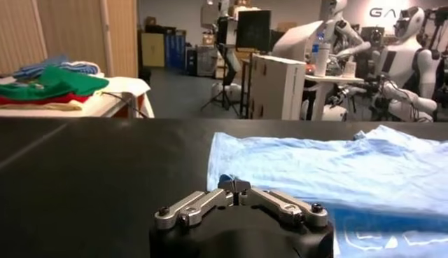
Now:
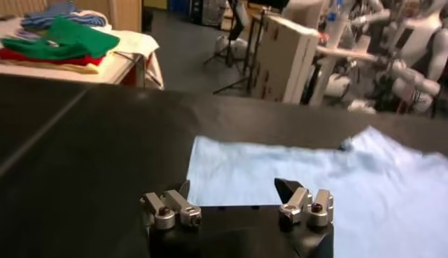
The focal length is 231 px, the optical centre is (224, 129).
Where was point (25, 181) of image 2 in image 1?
out of view
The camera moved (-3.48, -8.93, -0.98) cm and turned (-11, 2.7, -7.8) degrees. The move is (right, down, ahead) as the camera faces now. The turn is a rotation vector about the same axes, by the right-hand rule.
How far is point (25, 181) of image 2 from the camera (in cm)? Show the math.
Match in image 1: out of view, so can't triangulate
Depth by eye ≈ 30.1 cm
